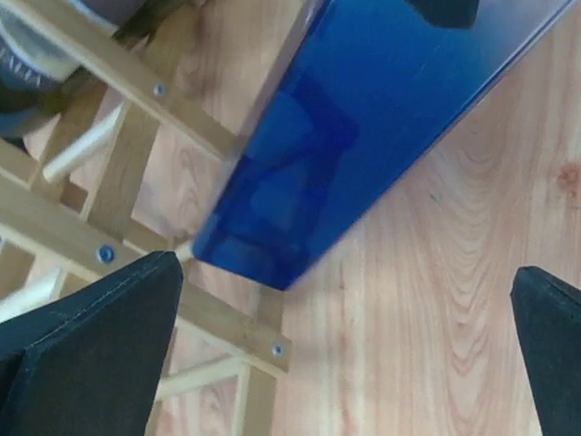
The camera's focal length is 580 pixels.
How distant is pixel (x=374, y=121) from pixel (x=578, y=171) in cm?
13.7 cm
How far into the scene is pixel (x=291, y=162), counting from the camera in cm?
23.8 cm
Pixel (x=195, y=302) or pixel (x=374, y=121), which one's closer?
pixel (x=374, y=121)
distance from camera to pixel (x=6, y=355) in cm?
8.6 cm
Could you estimate how far pixel (x=578, y=171) is from the camera in cm?
28.0 cm
Report the point-to-point distance between pixel (x=6, y=355) and pixel (x=78, y=98). Use cm.
34.7 cm
Quick one: depth of pixel (x=78, y=98) in cm?
40.2 cm
Pixel (x=291, y=162) is how far from pixel (x=195, y=302) in cm?
8.8 cm
